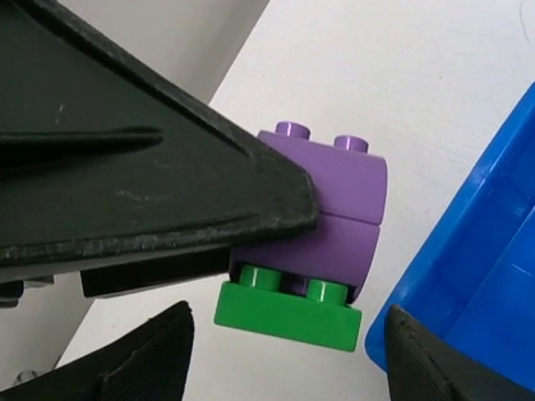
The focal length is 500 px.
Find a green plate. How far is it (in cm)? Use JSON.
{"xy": [289, 314], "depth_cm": 11.0}
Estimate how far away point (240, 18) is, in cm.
63.8
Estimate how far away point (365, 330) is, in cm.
40.6
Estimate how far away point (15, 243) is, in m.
0.09
